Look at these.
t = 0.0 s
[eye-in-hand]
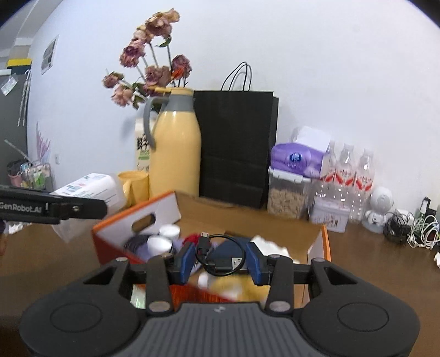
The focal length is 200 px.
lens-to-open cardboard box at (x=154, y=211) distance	38.9cm
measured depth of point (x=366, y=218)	51.3cm
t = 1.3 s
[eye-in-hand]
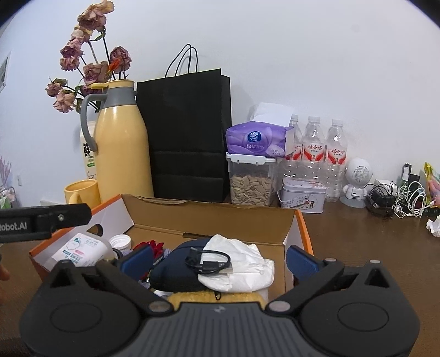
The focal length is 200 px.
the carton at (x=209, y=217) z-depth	33.9cm
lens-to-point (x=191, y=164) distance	49.9cm
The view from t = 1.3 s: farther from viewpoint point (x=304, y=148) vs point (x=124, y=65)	point (x=304, y=148)
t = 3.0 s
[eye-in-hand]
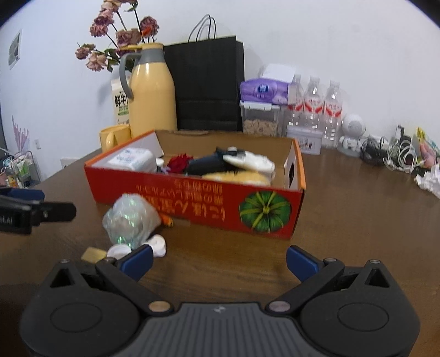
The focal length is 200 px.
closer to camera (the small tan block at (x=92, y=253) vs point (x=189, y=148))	the small tan block at (x=92, y=253)
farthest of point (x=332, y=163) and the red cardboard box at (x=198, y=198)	point (x=332, y=163)
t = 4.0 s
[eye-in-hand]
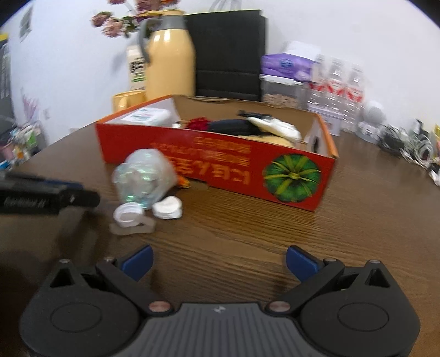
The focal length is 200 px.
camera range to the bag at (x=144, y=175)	18.3cm
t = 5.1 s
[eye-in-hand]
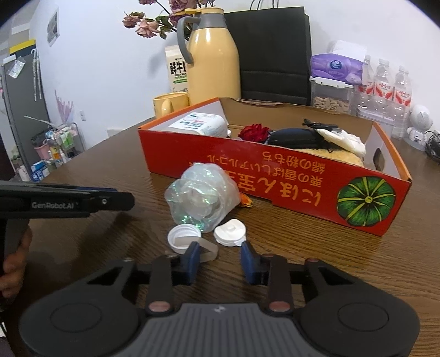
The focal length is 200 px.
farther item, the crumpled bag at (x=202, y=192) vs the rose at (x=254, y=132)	the rose
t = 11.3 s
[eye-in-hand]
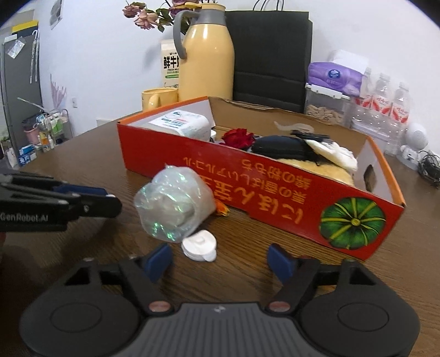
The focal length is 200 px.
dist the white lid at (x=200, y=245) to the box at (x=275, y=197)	7.6cm
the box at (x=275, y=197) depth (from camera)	17.2cm
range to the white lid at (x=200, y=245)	16.1cm
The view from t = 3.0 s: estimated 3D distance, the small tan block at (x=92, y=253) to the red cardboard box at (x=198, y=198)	14.4cm
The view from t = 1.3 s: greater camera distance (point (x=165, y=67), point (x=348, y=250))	point (x=165, y=67)
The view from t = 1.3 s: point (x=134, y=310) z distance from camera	5.1cm
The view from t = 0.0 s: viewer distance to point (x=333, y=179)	52.1cm
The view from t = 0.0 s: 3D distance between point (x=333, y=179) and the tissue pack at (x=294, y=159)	16.0cm
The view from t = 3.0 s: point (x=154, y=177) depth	24.0cm
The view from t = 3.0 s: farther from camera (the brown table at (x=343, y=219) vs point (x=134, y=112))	point (x=134, y=112)
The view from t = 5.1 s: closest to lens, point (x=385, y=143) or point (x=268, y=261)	point (x=268, y=261)
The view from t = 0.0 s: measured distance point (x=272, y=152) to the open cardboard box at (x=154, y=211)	31.9cm
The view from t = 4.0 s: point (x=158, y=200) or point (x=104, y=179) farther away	point (x=104, y=179)
